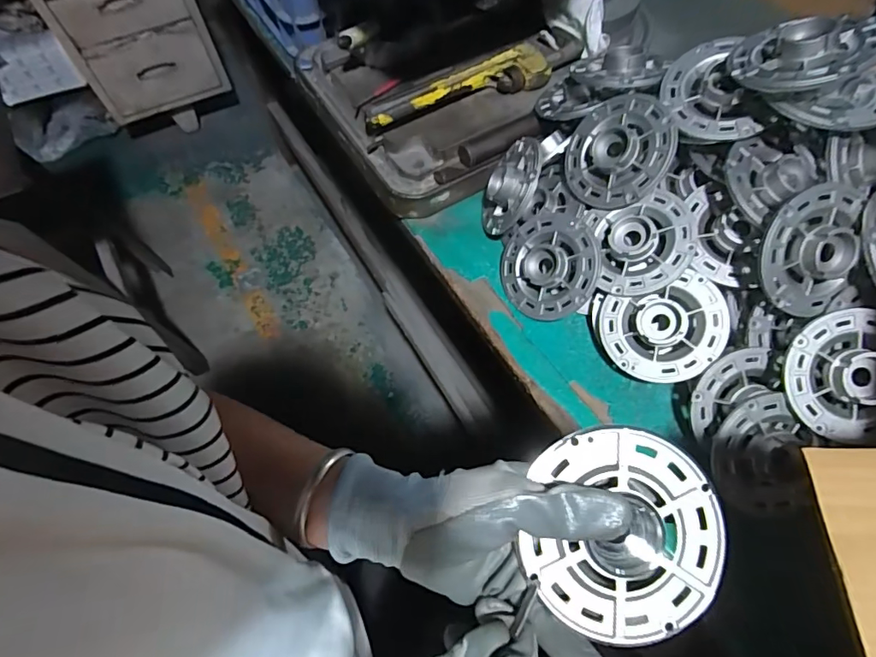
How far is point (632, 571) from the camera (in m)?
0.262
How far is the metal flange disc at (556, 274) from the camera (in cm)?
52.9
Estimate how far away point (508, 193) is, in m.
0.551
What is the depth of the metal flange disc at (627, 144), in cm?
50.3
